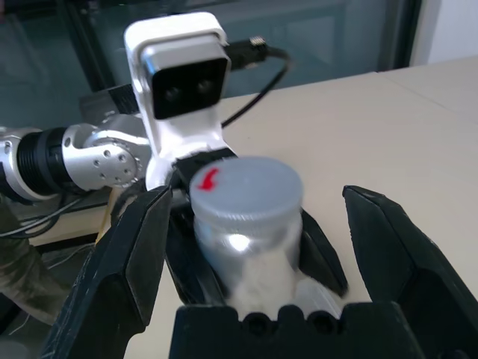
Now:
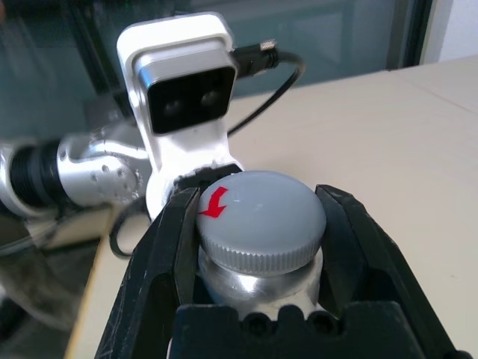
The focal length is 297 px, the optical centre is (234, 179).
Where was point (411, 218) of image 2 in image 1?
hidden
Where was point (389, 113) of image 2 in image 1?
[378, 112]
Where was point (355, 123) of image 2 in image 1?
[345, 122]
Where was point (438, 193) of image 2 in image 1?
[422, 187]
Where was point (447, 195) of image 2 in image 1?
[430, 189]
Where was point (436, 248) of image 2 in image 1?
hidden
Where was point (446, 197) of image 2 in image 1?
[429, 190]
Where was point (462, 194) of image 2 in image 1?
[444, 187]
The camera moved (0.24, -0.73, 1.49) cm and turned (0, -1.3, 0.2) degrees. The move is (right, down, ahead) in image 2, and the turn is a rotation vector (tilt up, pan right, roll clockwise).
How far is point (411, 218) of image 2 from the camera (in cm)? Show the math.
Same point in image 1: hidden, so can't triangulate
Depth ~ 30.6 cm
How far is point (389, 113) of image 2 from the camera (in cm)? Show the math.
Same point in image 1: (378, 112)
Lens distortion: small
With the camera's turn undone = (378, 112) rotated by (0, 1.3, -0.2) degrees = (386, 111)
Parallax in x = 386 - 389 = -3 px, too small to triangulate
Depth ~ 51.1 cm
